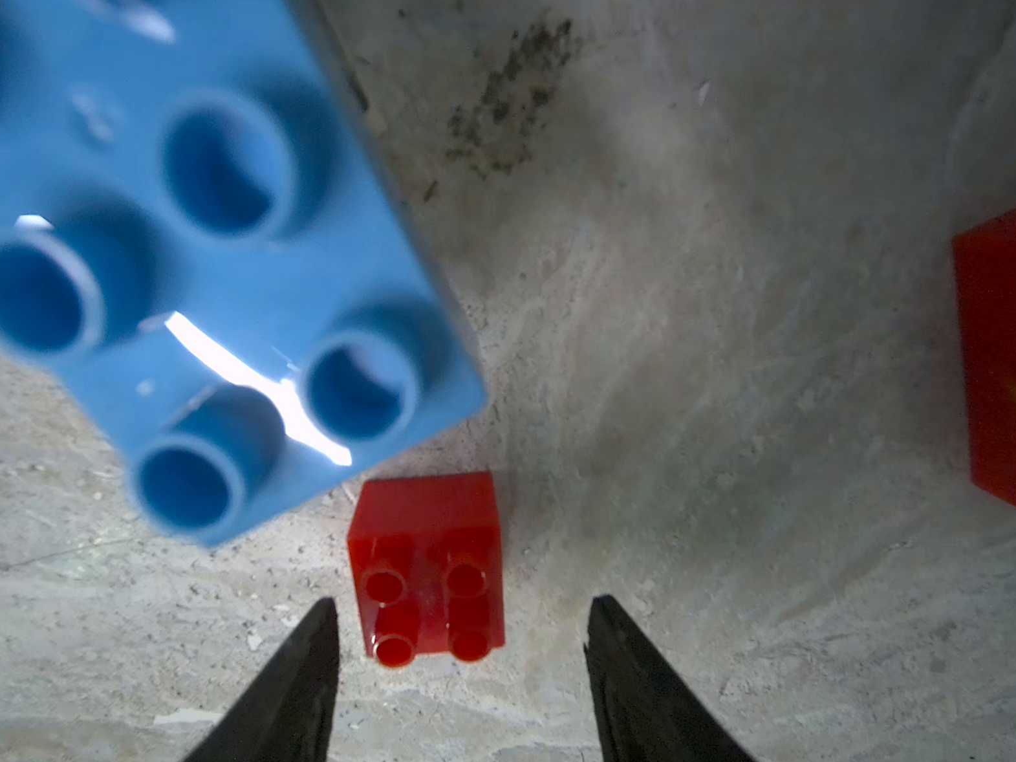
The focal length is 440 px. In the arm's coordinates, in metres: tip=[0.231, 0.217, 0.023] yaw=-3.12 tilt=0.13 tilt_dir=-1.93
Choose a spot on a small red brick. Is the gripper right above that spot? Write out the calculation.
Small red brick: at (429, 566)
Where the gripper would land: (459, 619)
Gap right in the image ≈ -0.007 m
Gap up in the image ≈ 0.016 m
Image right, in the arm's axes = (cos(yaw), sin(yaw)) = (cos(-3.12), sin(-3.12)) = (-1.000, -0.022)
Image up, in the arm's axes = (-sin(yaw), cos(yaw)) = (0.022, -1.000)
Move = gap right * image right + gap up * image up = -0.007 * (-1.000, -0.022) + 0.016 * (0.022, -1.000) = (0.007, -0.016) m
Target = tip + move = (0.231, 0.217) + (0.007, -0.016) = (0.238, 0.201) m
Length of the move = sqrt(0.007^2 + (-0.016)^2) = 0.017 m
Lined up (within 0.02 m)? 0.017 < 0.02, so yes
